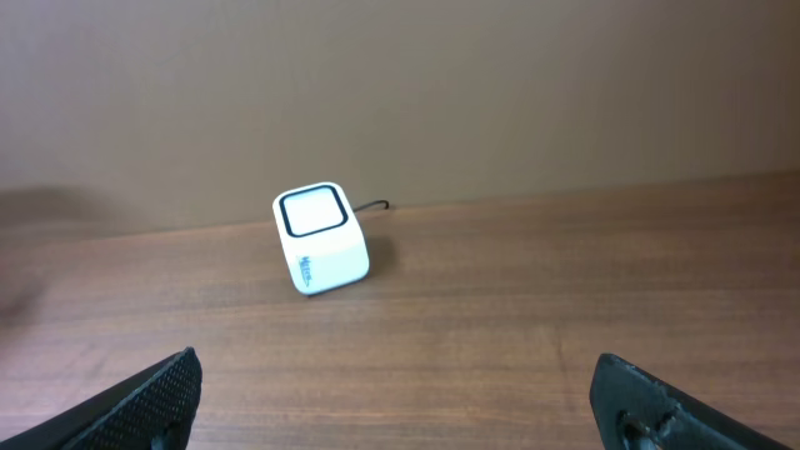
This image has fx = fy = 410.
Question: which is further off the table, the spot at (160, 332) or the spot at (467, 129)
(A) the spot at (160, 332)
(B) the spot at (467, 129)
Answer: B

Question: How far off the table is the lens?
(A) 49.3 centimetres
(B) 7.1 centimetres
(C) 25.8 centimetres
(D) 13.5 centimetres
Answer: C

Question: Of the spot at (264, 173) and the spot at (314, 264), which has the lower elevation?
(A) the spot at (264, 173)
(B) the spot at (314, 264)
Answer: B

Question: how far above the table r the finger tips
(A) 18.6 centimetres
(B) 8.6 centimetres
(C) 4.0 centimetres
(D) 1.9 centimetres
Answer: A

